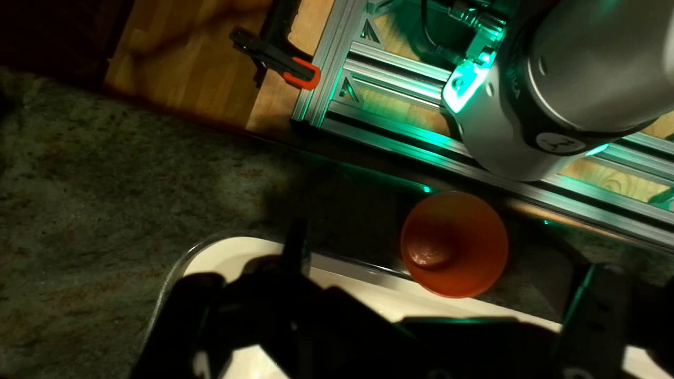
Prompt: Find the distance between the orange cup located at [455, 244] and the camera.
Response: 0.354 m.

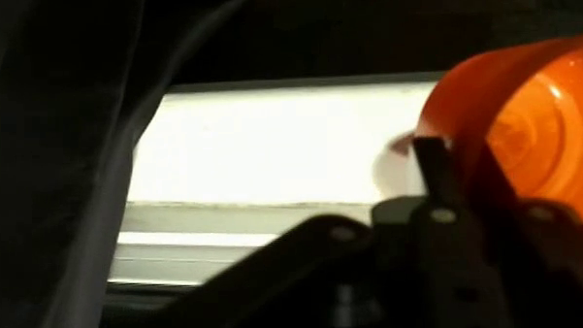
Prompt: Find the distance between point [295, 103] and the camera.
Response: 0.381 m.

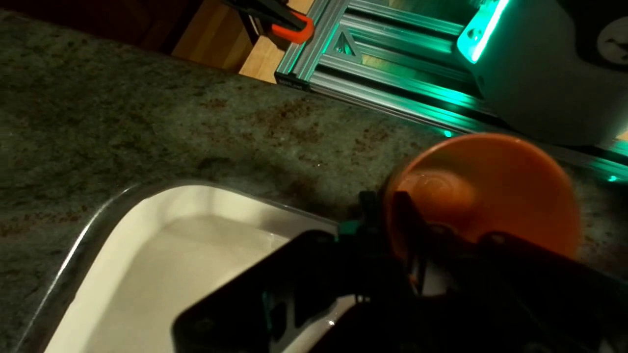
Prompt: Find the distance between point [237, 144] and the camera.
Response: 0.263 m.

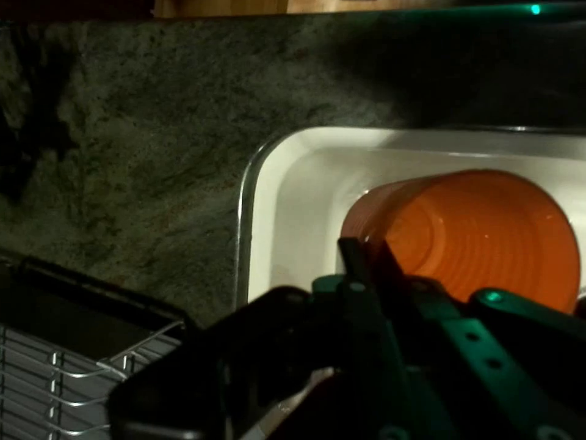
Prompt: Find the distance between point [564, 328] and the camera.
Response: 0.109 m.

